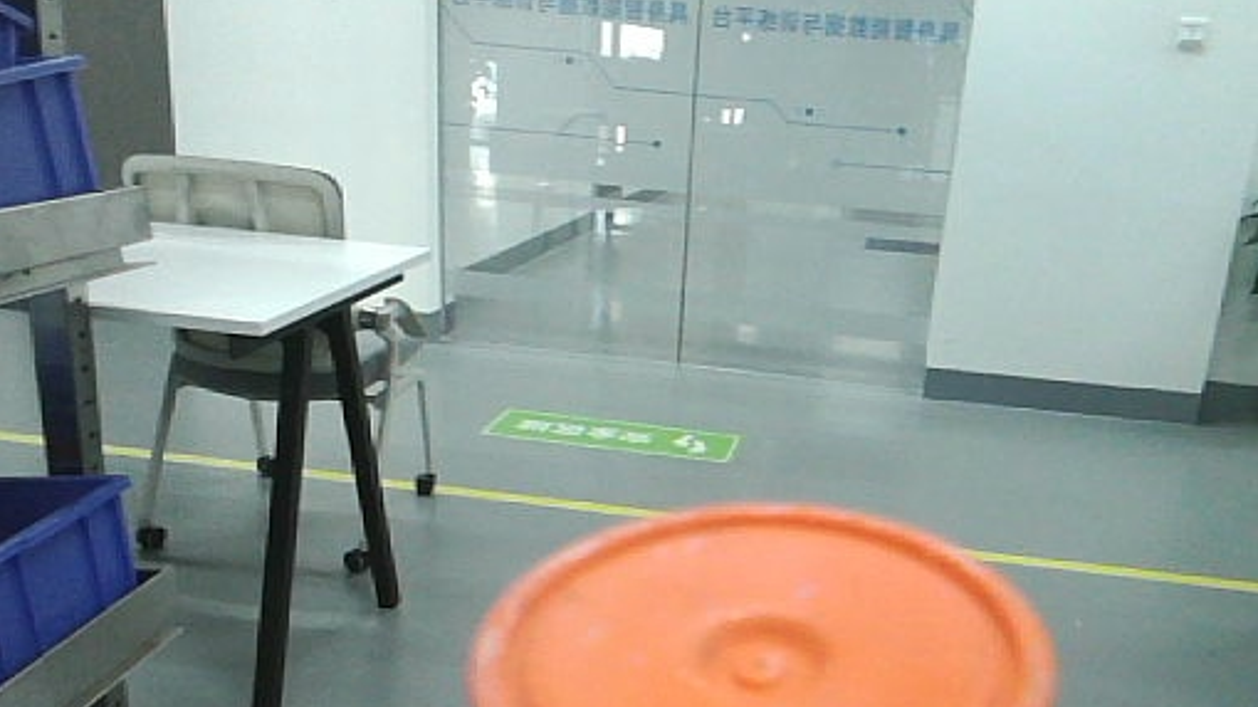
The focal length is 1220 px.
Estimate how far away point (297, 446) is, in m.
2.033
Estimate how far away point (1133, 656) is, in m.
2.632
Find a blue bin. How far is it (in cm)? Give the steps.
Location: (23, 149)
Opposite edges: (11, 67), (28, 202)
Span in pixels = √((28 - 11)² + (202 - 67)²) = 136 px
Real span ≈ 15.3 cm
Distance from the camera = focal length · real span / span in pixels = 1220 · 15.3 / 136 = 137.2 cm
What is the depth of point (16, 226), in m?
1.395
